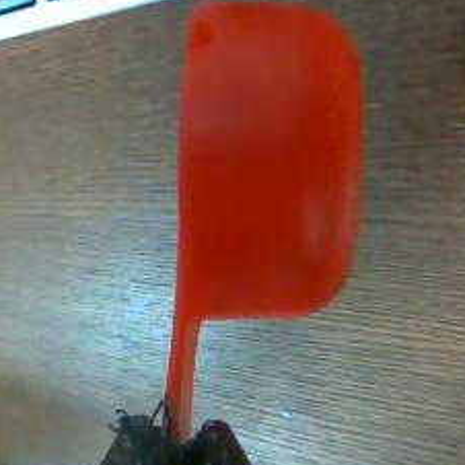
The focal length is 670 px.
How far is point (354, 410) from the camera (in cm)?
18.7
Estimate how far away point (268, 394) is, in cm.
20.8
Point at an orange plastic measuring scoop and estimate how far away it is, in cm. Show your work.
Location: (272, 66)
Edge pixels: (179, 220), (356, 229)
Size in pixels = sqrt((356 - 179)^2 + (229 - 220)^2) = 177 px
True size ≈ 2.7 cm
Distance = focal length * true size / size in pixels = 670 * 2.7 / 177 = 10.2 cm
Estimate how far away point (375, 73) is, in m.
0.165
